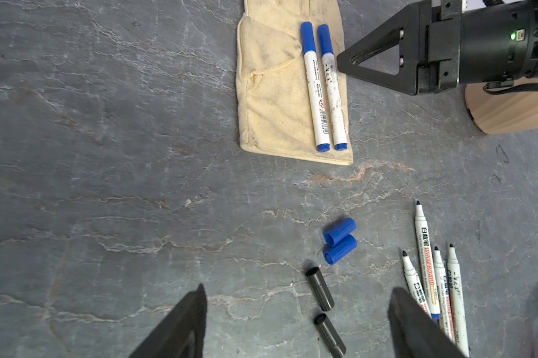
Seen from the wrist camera, if a straight sideways move brings the gripper against the blue pen cap at pixel column 349, row 244, which side of the blue pen cap at pixel column 349, row 244, right or left, gets touched?
Answer: left
If the blue pen cap at pixel column 349, row 244 were slid left in the camera's view with the gripper held still, would the two get closer?
Answer: yes
